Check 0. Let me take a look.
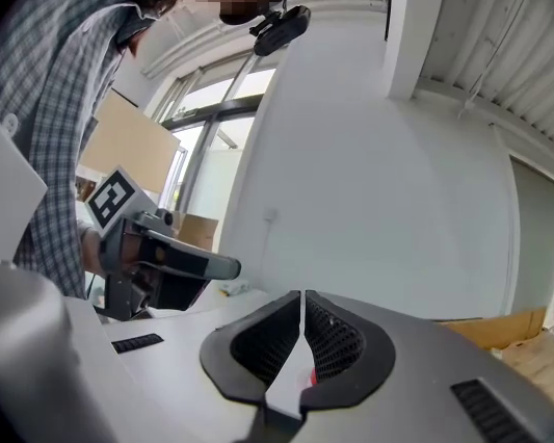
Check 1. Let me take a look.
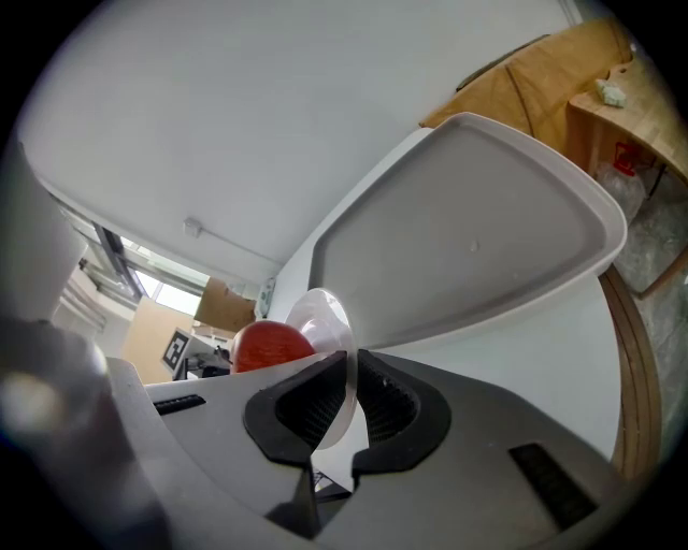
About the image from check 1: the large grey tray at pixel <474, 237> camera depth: 5.3 inches.
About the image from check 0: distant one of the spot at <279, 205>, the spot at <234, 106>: The spot at <234, 106>.
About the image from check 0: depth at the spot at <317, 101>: 44.0 inches.
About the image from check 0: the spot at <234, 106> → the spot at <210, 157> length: 29.4 inches.
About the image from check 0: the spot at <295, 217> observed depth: 41.2 inches.
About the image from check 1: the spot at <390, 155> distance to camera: 13.9 inches.
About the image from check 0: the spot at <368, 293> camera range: 31.8 inches.
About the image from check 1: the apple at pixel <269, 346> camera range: 5.0 inches.
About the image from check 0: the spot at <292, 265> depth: 39.7 inches.
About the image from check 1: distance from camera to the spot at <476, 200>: 5.5 inches.
